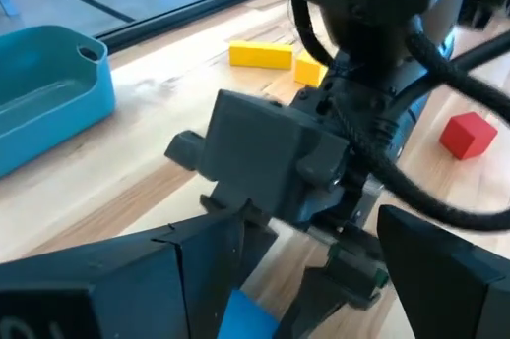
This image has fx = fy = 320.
How much more must the gripper move forward for its fingers to be level with the yellow block near (270, 55) in cm? Round it.
About 30 cm along the axis.
Does reaching the red cube near (469, 134) mean moving the hand left or right?
That's right.
Forward gap along the approach axis between gripper tips and the red cube near (469, 134) in cm? Round it.
Roughly 18 cm.
Align with the yellow block near (270, 55): left or right?
Left, I think.
Say whether I should move up or down, in my camera's view, to point at the yellow block near (270, 55).
Shift up.
